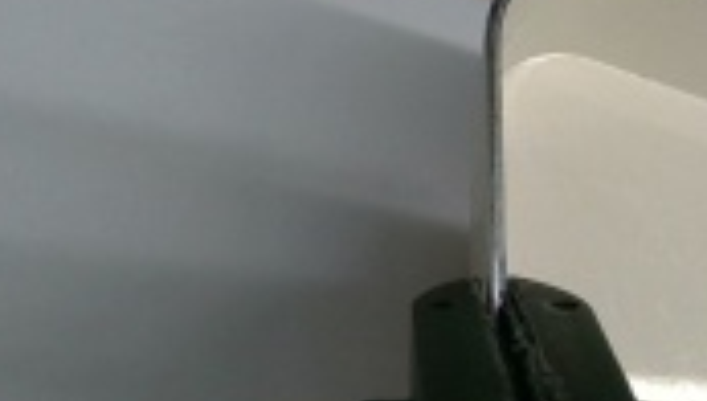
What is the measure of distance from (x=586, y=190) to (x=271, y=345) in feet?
0.198

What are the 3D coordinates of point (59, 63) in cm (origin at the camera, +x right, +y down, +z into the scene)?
(-5.3, -2.4, 16.8)

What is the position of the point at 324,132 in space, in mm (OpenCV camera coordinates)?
(-6, -13, 184)

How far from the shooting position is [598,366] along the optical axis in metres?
0.079

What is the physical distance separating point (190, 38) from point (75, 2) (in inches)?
0.86

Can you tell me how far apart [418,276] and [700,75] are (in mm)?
66

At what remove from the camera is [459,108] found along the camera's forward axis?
0.204m

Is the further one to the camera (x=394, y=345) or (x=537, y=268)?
(x=394, y=345)

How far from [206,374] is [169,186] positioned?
36 mm

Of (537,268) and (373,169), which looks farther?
(373,169)

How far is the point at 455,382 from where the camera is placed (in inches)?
3.22

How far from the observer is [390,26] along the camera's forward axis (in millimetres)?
209

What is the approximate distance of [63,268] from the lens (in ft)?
0.482

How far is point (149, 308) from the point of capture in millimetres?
149

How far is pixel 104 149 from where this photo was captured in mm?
162

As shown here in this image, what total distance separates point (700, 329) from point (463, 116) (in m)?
0.079

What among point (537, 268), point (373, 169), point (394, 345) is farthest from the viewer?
point (373, 169)

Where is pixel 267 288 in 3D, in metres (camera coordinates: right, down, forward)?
(-0.015, 0.016, 0.159)

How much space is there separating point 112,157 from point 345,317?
0.050m

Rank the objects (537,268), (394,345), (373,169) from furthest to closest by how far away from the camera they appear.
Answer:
1. (373,169)
2. (394,345)
3. (537,268)

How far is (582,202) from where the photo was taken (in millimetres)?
147

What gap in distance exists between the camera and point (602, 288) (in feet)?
0.455
